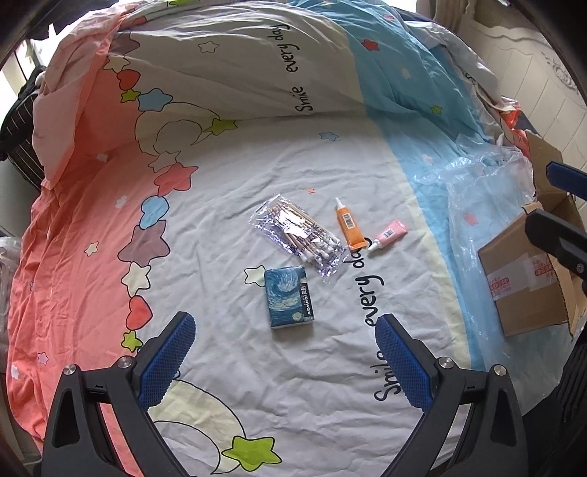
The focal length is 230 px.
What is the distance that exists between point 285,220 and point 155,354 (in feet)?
0.796

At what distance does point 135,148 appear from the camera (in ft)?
1.232

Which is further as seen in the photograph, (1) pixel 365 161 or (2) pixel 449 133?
(2) pixel 449 133

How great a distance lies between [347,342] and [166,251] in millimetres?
259

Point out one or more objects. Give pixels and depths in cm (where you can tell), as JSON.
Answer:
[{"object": "pink tube", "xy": [390, 235], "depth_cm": 27.6}, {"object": "blue tissue pack", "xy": [290, 296], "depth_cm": 23.3}, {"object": "cardboard box", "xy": [521, 283]}, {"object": "orange tube", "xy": [349, 228], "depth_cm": 28.1}, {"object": "headboard", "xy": [543, 84]}]

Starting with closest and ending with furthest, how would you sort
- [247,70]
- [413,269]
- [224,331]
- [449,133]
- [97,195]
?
[224,331] < [413,269] < [247,70] < [97,195] < [449,133]

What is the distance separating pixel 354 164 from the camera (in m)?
0.340

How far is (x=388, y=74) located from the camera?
1.014 ft

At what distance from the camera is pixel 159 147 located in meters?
0.379

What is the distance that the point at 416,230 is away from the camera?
28.7 centimetres

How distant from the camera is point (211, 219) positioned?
0.983 feet

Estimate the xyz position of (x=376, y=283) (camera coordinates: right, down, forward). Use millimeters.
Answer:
(112, 40, 257)

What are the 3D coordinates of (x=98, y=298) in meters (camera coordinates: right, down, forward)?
(-0.285, 0.073, 0.253)

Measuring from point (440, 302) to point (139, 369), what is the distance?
1.035 ft

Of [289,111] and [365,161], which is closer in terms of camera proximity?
[365,161]

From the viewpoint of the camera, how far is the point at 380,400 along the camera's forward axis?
20.0 cm

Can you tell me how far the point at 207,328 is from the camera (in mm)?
240

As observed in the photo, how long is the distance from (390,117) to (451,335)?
1.439ft
